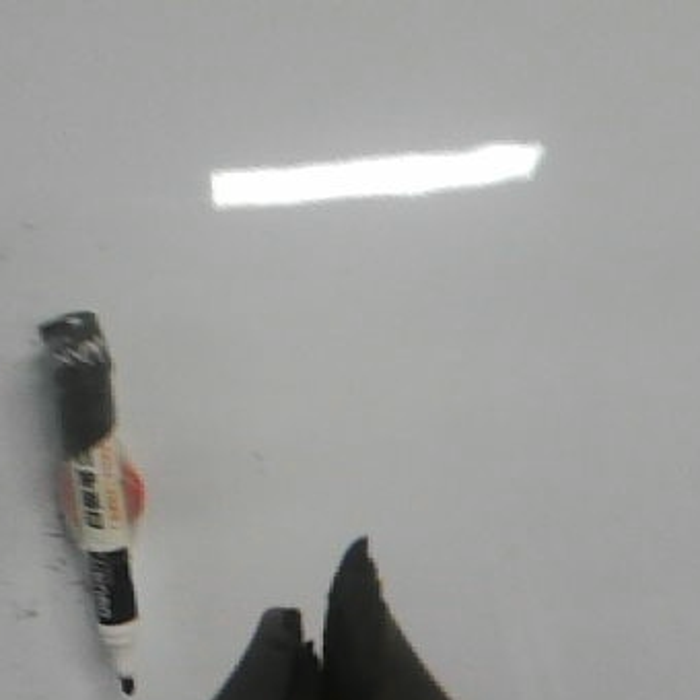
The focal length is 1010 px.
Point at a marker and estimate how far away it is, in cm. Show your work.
Location: (97, 513)
Endpoints: (63, 507), (140, 498)
Apparent size = √((140 − 63)² + (507 − 498)²) = 78 px
Real size ≈ 2.8 cm
Depth = focal length × real size / apparent size = 1010 × 2.8 / 78 = 36.3 cm
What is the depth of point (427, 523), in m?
0.40
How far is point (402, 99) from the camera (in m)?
0.36
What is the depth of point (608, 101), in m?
0.37
